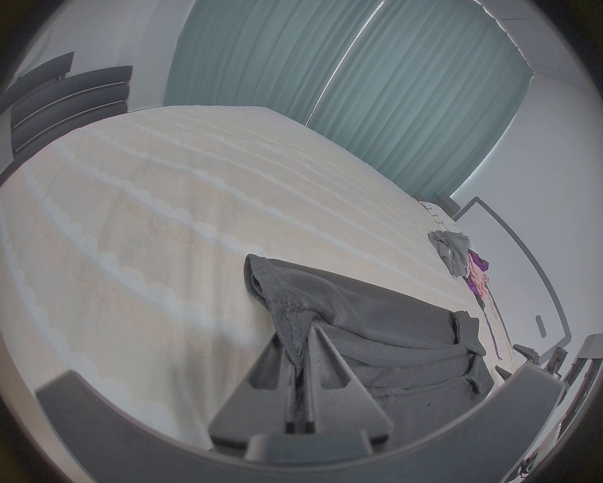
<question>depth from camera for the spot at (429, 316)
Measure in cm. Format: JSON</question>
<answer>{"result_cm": 21}</answer>
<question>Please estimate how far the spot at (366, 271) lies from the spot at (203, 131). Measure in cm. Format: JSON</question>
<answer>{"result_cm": 43}</answer>
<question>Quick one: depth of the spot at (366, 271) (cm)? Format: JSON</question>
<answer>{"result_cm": 23}</answer>
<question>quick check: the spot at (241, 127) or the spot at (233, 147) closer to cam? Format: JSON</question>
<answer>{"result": "spot at (233, 147)"}</answer>
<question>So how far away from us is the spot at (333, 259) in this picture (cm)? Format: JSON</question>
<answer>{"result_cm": 21}</answer>
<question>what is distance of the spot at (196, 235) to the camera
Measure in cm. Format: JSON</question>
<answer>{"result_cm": 14}</answer>
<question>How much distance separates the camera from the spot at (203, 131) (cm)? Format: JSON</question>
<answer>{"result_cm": 29}</answer>
